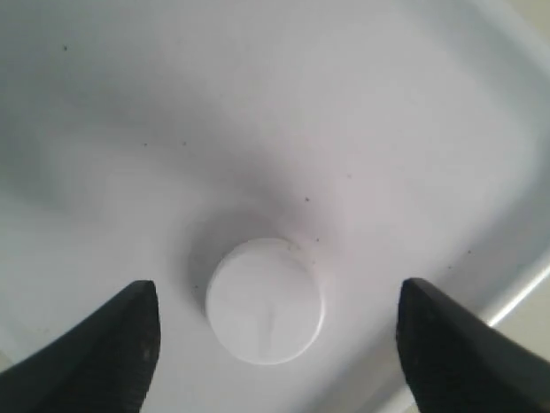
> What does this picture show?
A round white object like a bottle cap sits on a pale, speckled surface with a raised edge, with two dark gripper fingertips at the bottom of the view.
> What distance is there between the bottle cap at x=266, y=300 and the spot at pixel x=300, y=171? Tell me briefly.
Close to 4.7 cm.
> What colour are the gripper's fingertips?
The gripper's fingertips are black.
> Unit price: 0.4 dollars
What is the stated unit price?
0.4 dollars
